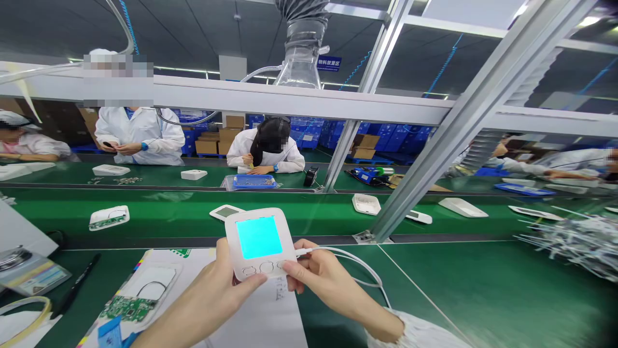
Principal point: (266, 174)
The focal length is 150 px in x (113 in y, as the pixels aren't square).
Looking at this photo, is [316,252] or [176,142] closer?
[316,252]

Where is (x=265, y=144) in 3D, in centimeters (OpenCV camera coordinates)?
(-0.5, -21.9, 84.5)

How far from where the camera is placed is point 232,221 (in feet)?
0.767

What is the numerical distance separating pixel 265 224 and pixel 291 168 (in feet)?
2.712

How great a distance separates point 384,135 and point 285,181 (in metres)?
5.959

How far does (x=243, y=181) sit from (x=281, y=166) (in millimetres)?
309

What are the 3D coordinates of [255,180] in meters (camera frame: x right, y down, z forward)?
(-0.057, 0.042, 0.860)

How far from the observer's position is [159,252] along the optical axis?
15.76 inches

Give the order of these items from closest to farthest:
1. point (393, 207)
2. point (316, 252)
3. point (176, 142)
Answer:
point (316, 252) < point (393, 207) < point (176, 142)

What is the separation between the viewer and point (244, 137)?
101.8cm

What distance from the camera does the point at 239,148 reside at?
1.031 m

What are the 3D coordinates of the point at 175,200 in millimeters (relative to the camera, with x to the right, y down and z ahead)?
(-791, 297, 1354)

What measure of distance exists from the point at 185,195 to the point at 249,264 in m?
1.303

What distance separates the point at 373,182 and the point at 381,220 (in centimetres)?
59.4

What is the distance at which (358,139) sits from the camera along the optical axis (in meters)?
4.514

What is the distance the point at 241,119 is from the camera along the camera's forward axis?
379.9cm

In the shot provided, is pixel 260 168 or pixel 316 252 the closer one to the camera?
pixel 316 252

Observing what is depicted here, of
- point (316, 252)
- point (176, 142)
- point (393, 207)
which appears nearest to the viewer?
point (316, 252)

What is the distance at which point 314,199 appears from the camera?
0.868 m

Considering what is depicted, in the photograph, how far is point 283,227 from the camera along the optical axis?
23.5 cm

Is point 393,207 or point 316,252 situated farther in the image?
point 393,207

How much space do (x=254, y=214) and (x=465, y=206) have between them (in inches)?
44.82

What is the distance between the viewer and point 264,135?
0.804 metres
